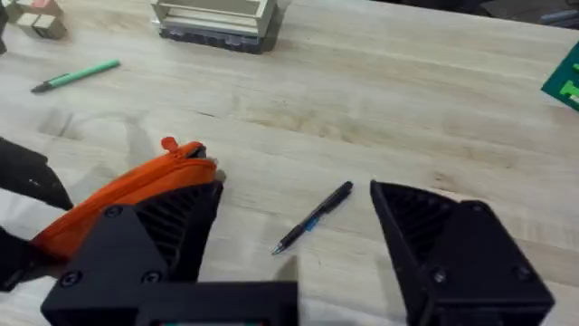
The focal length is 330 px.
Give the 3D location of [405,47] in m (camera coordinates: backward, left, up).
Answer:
(-0.579, -0.196, 0.194)

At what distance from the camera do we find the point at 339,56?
574 millimetres

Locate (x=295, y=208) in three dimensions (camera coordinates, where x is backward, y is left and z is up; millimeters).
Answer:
(-456, -2, -70)

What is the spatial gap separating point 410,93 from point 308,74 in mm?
170

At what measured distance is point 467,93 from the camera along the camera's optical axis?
53.4 centimetres

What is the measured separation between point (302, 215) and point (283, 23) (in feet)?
1.194

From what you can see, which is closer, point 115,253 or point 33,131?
point 115,253

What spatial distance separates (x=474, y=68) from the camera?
556mm

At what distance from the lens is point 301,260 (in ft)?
1.399

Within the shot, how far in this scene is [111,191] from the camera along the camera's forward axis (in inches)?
14.54

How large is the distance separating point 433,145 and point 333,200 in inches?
7.06

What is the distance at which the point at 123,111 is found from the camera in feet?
1.748

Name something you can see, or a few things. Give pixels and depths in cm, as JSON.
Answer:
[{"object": "dark pen", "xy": [316, 215], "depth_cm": 44.4}, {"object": "green pen", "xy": [78, 74], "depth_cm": 55.8}]

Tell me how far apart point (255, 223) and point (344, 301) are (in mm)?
150

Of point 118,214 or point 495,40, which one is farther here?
point 495,40

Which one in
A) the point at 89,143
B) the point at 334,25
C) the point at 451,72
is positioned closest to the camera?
the point at 89,143

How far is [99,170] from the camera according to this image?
488 mm

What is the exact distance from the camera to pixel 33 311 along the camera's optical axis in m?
0.407
